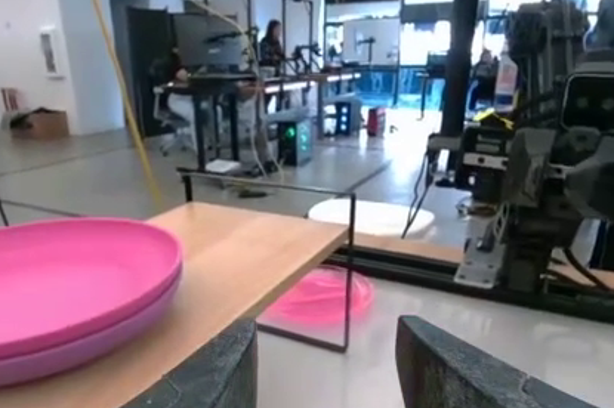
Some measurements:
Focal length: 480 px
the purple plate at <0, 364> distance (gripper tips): 0.181 m
